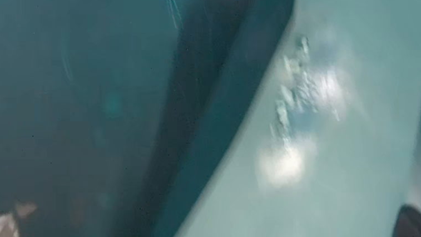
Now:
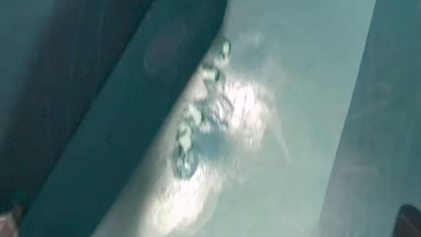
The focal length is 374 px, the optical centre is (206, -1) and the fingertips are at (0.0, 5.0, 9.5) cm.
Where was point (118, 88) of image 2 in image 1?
[227, 77]
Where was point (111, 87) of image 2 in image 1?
[223, 77]
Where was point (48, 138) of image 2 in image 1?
[187, 115]
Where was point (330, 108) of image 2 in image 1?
[407, 87]
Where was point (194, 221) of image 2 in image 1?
[297, 174]
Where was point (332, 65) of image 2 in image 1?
[403, 52]
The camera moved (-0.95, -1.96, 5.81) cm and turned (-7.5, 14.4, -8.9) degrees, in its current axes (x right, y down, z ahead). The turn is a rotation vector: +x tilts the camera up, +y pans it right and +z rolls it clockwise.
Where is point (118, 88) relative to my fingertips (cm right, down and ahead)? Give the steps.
Same point in image 1: (227, 77)
Lens distortion: small
Without the rotation = (227, 77) rotated by (7.5, -14.4, 8.9) degrees = (124, 23)
Disparity in y = 23 − 88 = -65 px
Pixels from centre = 23 − (-1) = 24 px
Depth = (focal length × move down − pixels from centre × move ahead) / disparity = (374 × (-1.96) − 24 × 5.81) / (-65) = (-733.04 − 139.44) / (-65) = -872.48 / (-65) = 13.4 cm
Right of the camera ≈ -3.1 cm
Down from the camera ≈ 3.0 cm
From the fingertips = (right, down, depth) − fingertips = (-3.1, 3.0, 13.4) − (0.0, 5.0, 9.5) = (-3.1, -2.0, 3.9) cm
Between the fingers? no
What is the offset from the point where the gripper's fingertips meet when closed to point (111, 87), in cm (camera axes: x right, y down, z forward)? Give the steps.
Same point in image 1: (223, 77)
Lens distortion: small
Without the rotation = (223, 77) rotated by (7.5, -14.4, 8.9) degrees = (120, 23)
Disparity in y = 23 − 87 = -64 px
Pixels from centre = 23 − (-1) = 24 px
Depth = (focal length × move down − pixels from centre × move ahead) / disparity = (374 × (-1.96) − 24 × 5.81) / (-64) = (-733.04 − 139.44) / (-64) = -872.48 / (-64) = 13.6 cm
Right of the camera ≈ -3.4 cm
Down from the camera ≈ 3.0 cm
From the fingertips = (right, down, depth) − fingertips = (-3.4, 3.0, 13.6) − (0.0, 5.0, 9.5) = (-3.4, -2.0, 4.1) cm
Between the fingers? no
